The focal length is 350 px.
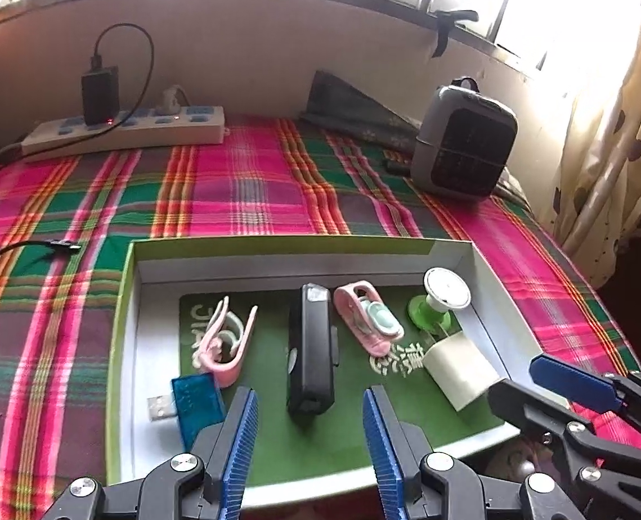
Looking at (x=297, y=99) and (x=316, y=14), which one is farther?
(x=297, y=99)

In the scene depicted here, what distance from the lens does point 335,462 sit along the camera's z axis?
0.14 metres

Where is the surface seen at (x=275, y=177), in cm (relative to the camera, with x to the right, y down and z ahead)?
(-4.3, -8.2, 33.4)

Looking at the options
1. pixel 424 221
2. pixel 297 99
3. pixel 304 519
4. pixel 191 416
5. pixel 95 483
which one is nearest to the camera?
pixel 95 483

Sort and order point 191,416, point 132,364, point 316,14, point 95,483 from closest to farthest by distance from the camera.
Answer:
point 95,483 < point 191,416 < point 132,364 < point 316,14

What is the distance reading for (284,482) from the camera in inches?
5.23

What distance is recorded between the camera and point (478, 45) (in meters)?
0.46

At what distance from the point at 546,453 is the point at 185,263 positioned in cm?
26.5

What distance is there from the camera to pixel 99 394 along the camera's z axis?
0.14 metres

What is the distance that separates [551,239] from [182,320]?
47.7 centimetres

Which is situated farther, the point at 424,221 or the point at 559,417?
the point at 424,221

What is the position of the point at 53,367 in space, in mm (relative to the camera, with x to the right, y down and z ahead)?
(-149, 54, 144)

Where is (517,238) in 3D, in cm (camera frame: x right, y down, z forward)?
(24.5, -3.4, 38.3)

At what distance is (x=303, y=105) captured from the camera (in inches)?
18.99

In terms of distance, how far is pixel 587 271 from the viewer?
515 mm

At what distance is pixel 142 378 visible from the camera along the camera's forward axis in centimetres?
15.4

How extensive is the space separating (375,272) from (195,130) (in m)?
0.27

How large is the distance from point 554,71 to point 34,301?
0.84 metres

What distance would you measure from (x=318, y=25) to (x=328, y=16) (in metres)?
0.02

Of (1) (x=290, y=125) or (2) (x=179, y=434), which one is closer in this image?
(2) (x=179, y=434)

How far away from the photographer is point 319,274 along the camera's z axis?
0.756 ft

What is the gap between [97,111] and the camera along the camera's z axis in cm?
32.1

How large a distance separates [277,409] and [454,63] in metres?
0.56
